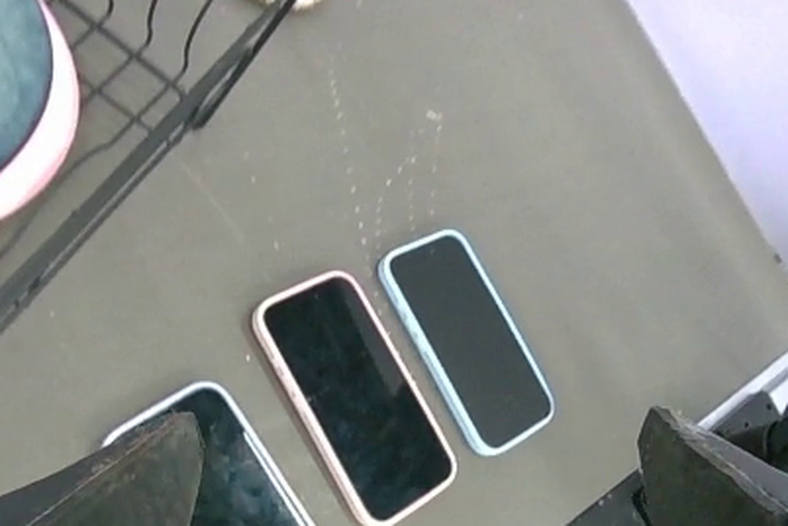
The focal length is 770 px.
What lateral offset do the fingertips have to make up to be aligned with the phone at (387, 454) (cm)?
Left by 1.8 centimetres
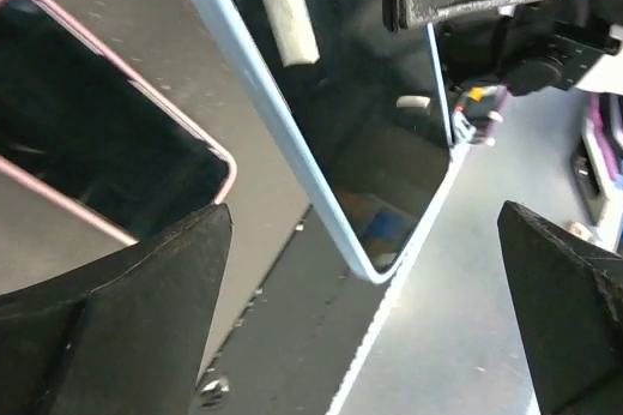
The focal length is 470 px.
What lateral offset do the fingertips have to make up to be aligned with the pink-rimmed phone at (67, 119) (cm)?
Left by 14.7 centimetres
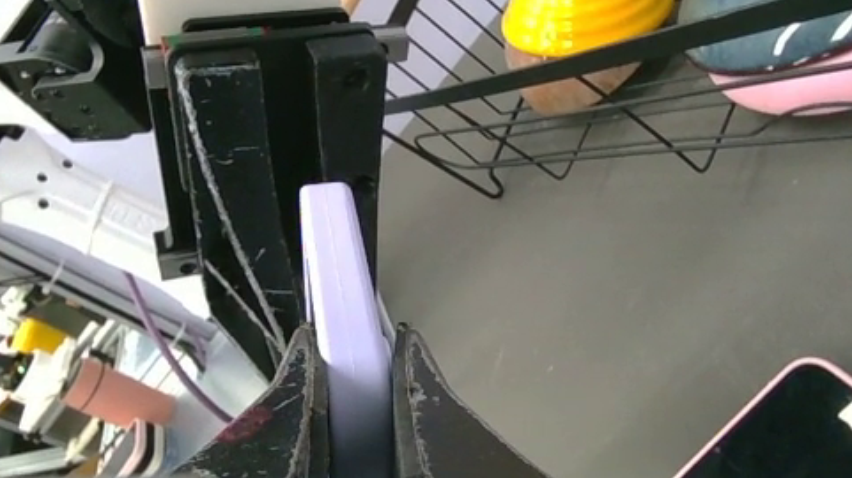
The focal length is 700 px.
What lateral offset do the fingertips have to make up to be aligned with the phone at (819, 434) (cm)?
Right by 19.1 centimetres
